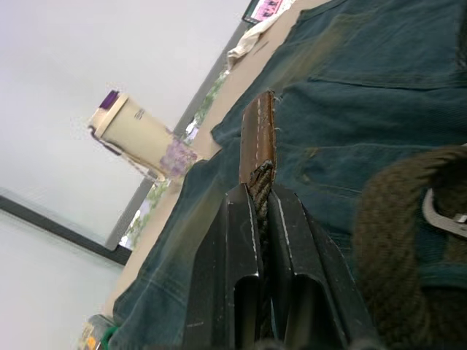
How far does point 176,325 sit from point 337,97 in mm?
252

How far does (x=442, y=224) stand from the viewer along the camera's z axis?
0.120 m

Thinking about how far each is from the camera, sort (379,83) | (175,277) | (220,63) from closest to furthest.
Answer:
(379,83) < (175,277) < (220,63)

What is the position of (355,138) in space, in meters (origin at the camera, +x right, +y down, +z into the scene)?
(0.091, -0.027, 0.214)

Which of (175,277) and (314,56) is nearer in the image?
(175,277)

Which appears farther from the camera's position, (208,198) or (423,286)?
(208,198)

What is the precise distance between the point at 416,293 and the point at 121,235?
70.5 cm

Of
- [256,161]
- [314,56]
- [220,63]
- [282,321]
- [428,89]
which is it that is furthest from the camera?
[220,63]

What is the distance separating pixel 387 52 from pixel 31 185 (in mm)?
739

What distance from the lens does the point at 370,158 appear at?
191 millimetres

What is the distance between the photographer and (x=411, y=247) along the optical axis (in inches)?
4.60

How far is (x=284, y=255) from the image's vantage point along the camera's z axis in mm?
64

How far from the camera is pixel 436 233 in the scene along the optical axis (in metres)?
0.123

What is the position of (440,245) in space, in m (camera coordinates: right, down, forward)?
(0.088, 0.030, 0.119)

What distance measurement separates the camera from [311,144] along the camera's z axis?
0.826ft

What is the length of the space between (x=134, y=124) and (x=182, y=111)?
1.367ft

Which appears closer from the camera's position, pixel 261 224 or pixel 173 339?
pixel 261 224

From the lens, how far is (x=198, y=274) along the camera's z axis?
0.210 feet

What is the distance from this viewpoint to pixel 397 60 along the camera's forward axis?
230mm

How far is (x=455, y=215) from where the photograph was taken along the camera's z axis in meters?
0.118

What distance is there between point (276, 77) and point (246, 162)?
374 millimetres

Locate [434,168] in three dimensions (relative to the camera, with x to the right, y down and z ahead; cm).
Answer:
(9.0, -0.3, 12.6)

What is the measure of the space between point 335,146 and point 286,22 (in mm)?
474
